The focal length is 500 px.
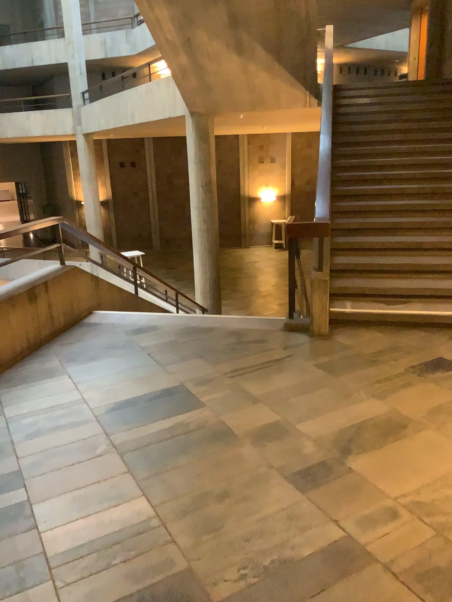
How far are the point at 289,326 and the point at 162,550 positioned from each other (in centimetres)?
266

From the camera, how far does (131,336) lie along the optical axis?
4.19 meters

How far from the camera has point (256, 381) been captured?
3320 mm

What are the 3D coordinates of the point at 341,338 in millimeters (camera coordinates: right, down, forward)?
(927, 353, 3988)

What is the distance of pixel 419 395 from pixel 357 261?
84.2 inches

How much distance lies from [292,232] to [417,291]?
140cm

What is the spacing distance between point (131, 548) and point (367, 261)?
3698 millimetres

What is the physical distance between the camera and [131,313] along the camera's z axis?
15.8ft

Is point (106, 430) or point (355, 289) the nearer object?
point (106, 430)

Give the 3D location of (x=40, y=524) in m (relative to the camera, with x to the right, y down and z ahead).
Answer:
(-0.76, 0.95, 2.07)

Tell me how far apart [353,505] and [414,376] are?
141 centimetres

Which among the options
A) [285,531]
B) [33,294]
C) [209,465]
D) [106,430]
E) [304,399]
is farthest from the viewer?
[33,294]

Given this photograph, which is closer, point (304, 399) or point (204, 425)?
point (204, 425)

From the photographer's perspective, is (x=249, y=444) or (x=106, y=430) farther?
(x=106, y=430)

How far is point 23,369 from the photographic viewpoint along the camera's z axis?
3.57m

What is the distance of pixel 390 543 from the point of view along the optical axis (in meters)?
1.91

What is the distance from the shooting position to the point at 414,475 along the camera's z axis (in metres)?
2.30

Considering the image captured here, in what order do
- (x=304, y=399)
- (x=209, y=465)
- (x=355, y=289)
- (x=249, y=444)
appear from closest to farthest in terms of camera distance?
(x=209, y=465), (x=249, y=444), (x=304, y=399), (x=355, y=289)

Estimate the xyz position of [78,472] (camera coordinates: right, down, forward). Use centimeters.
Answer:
(-71, 86, 240)

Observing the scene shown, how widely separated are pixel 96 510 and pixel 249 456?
0.77 m

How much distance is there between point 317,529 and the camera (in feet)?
6.56

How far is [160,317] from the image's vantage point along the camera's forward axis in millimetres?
4664

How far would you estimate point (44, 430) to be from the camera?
9.09 feet
